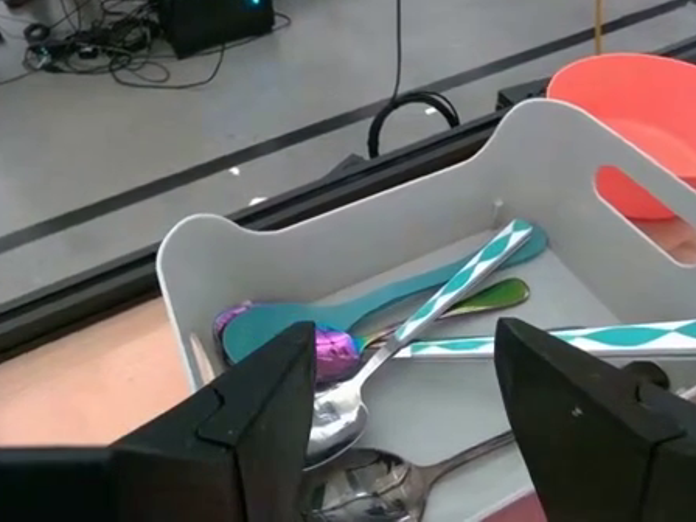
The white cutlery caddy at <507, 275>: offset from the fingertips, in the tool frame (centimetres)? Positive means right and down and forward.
7.0, 5.0, 15.1
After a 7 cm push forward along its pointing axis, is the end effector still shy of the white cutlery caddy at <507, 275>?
yes
